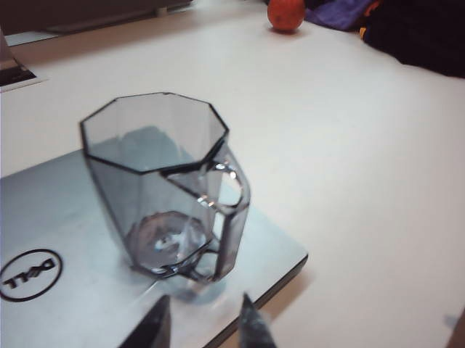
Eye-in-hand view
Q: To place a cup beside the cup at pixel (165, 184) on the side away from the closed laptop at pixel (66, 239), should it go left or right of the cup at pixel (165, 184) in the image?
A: Right
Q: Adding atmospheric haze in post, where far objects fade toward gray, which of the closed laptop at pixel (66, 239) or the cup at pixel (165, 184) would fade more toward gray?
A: The closed laptop
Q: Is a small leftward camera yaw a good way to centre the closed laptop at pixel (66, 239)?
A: Yes
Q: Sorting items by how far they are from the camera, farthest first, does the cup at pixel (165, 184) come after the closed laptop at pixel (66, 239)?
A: Yes
